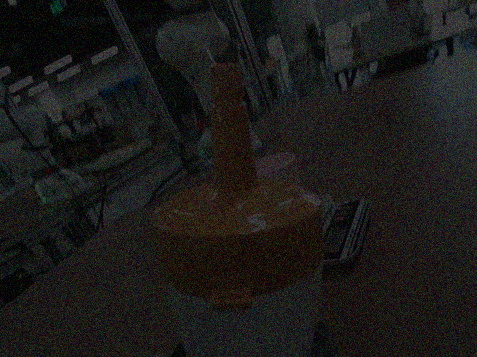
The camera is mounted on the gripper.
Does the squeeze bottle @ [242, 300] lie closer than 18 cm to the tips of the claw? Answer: Yes
